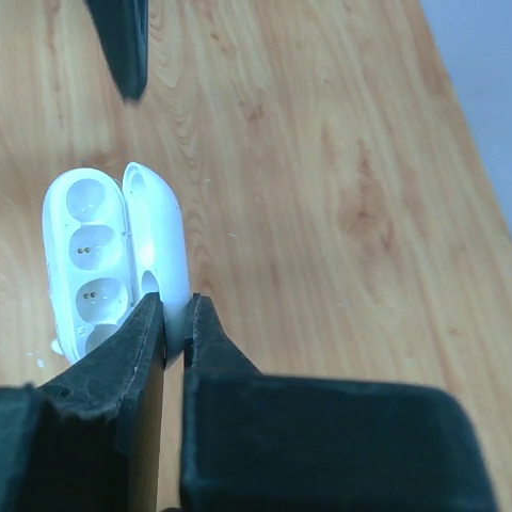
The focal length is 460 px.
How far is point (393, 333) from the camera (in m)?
0.441
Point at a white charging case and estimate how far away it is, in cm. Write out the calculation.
Position in the image: (112, 228)
Edge pixels: (47, 267), (185, 255)
Span in pixels = √((185 − 47)² + (267 − 255)²) = 139 px
True span ≈ 4.3 cm
Depth = focal length × true span ÷ span in pixels = 460 × 4.3 ÷ 139 = 14.2 cm
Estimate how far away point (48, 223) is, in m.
0.140
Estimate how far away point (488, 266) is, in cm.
46.7
